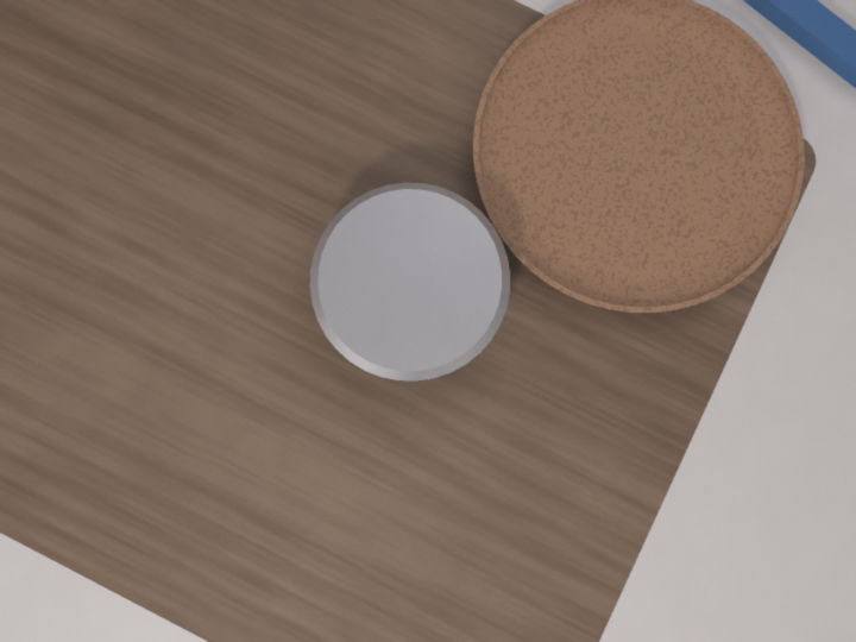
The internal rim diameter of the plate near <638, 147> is 148 mm.
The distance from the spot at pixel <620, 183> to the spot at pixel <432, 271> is 106 mm.
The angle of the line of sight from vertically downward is 5°.
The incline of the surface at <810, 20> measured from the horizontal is 0°.
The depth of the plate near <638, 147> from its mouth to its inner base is 9 mm.
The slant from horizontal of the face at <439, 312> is 0°.
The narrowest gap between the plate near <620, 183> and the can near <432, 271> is 4 mm.
